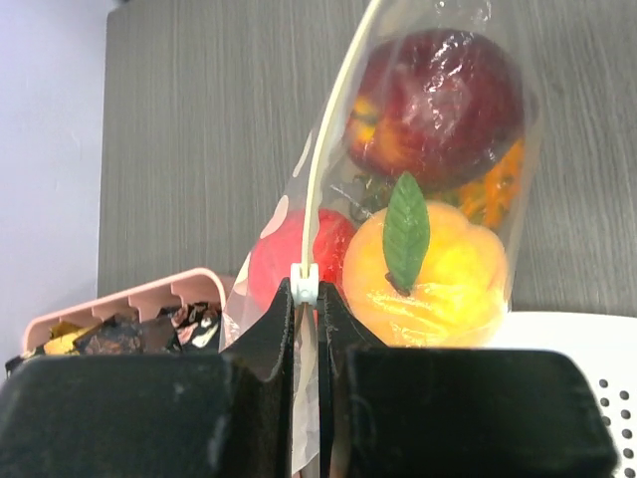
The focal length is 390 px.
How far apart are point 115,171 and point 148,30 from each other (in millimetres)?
200

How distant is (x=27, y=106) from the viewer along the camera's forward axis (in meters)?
0.476

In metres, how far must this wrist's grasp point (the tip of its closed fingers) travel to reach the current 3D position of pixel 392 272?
0.037

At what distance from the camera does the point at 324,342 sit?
0.090 m

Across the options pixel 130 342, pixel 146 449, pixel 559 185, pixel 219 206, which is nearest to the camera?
pixel 146 449

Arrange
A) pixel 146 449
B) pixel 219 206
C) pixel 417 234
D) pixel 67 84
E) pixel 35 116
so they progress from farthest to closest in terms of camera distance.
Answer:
1. pixel 67 84
2. pixel 35 116
3. pixel 219 206
4. pixel 417 234
5. pixel 146 449

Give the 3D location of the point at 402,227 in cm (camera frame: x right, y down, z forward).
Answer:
(3.5, -0.6, 16.4)

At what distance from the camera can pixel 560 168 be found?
0.286 meters

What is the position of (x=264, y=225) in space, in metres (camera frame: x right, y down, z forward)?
(-0.057, -0.016, 0.407)

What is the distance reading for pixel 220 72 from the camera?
0.460 metres

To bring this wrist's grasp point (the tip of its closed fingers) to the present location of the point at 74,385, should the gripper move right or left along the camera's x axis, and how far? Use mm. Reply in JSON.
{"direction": "left", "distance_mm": 17}

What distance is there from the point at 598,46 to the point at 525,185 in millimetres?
113

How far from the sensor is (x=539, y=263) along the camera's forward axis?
0.937 feet

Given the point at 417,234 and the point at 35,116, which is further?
the point at 35,116

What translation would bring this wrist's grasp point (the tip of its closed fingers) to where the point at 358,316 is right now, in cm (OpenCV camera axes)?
(2.0, 1.3, 1.6)

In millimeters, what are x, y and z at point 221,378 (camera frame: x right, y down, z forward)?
(-8, 12, 33)

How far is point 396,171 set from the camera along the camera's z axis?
176 millimetres

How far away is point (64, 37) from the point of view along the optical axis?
0.526 m

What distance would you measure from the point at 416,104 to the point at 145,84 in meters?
0.473

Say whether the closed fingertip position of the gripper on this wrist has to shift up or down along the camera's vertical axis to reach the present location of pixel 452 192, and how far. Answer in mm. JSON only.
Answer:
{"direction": "up", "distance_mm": 40}

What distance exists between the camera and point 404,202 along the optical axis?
16.6 cm

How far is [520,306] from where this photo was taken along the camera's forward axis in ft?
0.946

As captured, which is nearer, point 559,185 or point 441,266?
point 441,266

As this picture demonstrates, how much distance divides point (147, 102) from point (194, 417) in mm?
570

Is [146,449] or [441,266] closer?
[146,449]

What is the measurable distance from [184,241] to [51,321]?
169 millimetres

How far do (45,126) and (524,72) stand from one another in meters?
0.544
